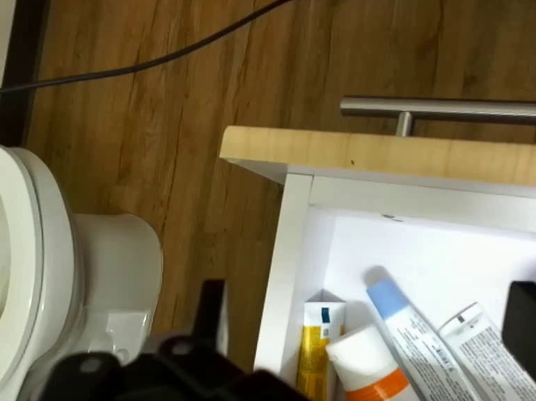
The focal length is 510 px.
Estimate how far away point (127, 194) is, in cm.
134.5
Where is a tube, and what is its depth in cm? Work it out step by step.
Position in the image: (429, 356)
Opposite edges: (403, 361), (440, 337)
Size in the image = sqrt((440 - 403)^2 + (361 - 337)^2) = 44 px
True size: about 2.5 cm
Distance = focal length * true size / size in the image = 510 * 2.5 / 44 = 29.0 cm
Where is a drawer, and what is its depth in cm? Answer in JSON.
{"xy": [287, 258], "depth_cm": 28.1}
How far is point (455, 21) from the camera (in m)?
1.02
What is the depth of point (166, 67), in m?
1.32
